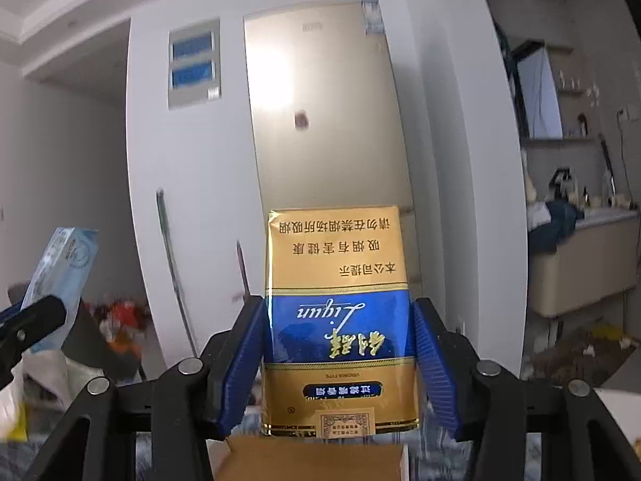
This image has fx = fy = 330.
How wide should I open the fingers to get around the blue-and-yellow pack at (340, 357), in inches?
about 1.8 in
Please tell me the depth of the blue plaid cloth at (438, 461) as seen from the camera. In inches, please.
about 11.5 in
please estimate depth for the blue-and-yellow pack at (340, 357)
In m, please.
about 0.100 m
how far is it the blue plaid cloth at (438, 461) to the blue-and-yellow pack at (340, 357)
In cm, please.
about 32.8 cm
